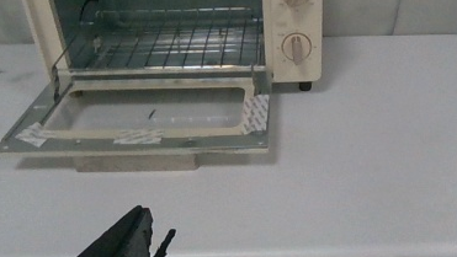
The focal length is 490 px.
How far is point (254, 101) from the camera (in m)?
0.591
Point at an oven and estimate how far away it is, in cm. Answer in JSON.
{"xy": [169, 22], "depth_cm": 76.5}
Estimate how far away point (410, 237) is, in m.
0.449
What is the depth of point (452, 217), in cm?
46.7
